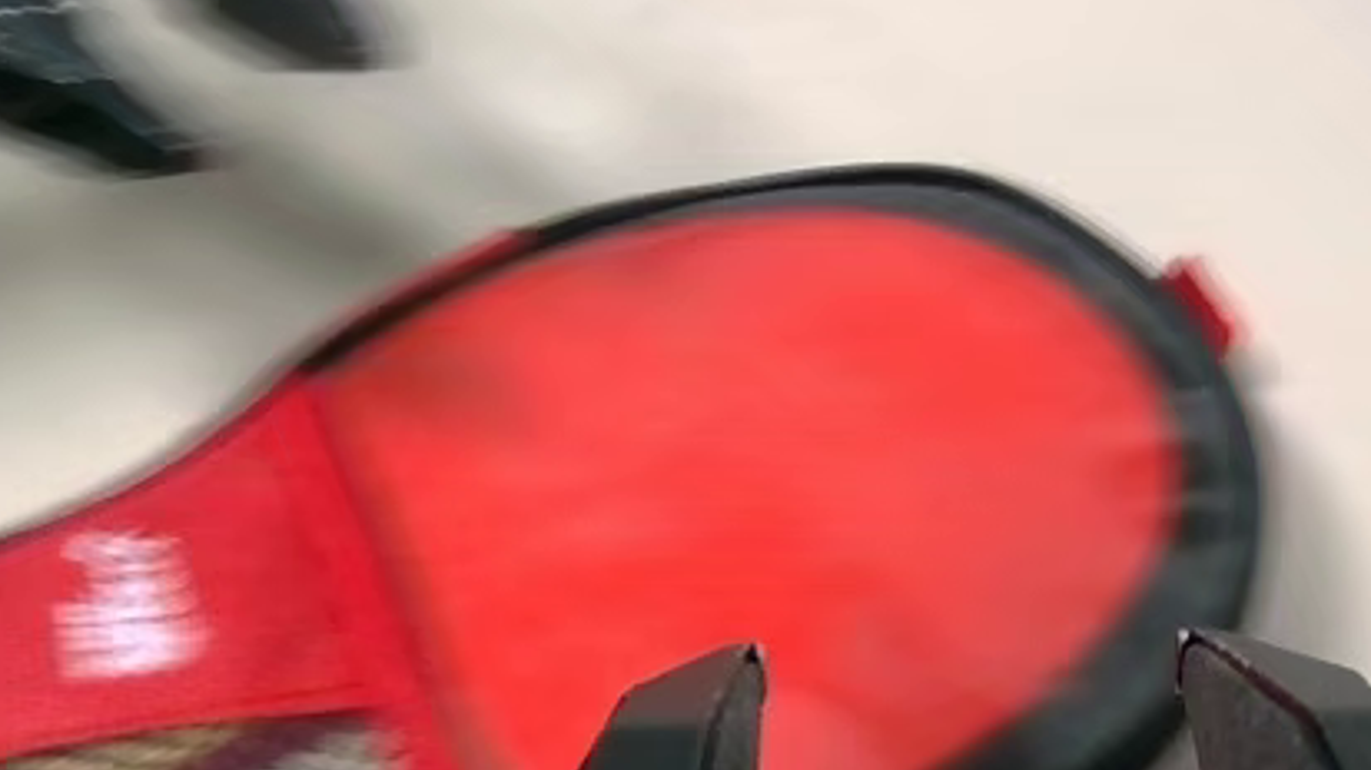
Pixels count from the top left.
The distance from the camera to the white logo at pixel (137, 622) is 0.21 m.
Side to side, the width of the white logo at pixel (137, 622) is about 0.02 m.
